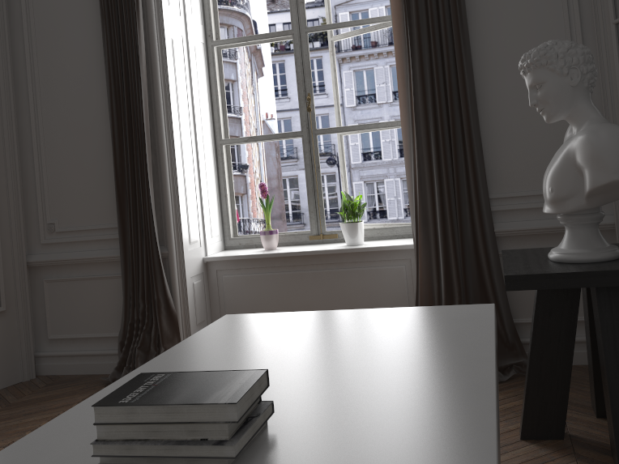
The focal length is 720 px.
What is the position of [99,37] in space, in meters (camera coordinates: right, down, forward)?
(-1.41, -1.30, 4.67)

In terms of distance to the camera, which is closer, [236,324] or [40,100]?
[236,324]

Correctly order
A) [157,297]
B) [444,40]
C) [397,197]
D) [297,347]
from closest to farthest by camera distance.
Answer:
1. [297,347]
2. [444,40]
3. [157,297]
4. [397,197]

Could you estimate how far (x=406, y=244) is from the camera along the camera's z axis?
15.2ft

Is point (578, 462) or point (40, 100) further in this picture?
point (40, 100)

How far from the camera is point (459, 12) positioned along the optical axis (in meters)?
4.00

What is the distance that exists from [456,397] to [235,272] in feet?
11.9

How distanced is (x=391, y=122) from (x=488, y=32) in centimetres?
105

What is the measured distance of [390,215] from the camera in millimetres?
7893

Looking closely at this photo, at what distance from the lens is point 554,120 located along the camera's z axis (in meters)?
2.94

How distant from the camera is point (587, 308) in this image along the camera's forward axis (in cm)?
318

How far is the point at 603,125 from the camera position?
8.93 feet

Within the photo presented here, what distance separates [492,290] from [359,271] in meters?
0.98

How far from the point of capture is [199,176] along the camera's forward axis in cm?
497

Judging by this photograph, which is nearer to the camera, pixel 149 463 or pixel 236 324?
pixel 149 463

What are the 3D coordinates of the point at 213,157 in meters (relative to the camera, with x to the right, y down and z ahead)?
(-0.70, -0.55, 5.22)

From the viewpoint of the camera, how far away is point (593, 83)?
291 cm

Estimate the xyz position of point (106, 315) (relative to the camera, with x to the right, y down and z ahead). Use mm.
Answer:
(-1352, 550, 4847)

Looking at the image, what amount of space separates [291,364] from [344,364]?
0.14 meters

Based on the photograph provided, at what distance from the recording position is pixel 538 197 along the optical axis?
13.4 feet

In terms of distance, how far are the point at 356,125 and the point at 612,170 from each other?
2.50 meters

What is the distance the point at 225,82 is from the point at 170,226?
3739 mm

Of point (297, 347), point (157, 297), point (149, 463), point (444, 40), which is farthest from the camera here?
point (157, 297)
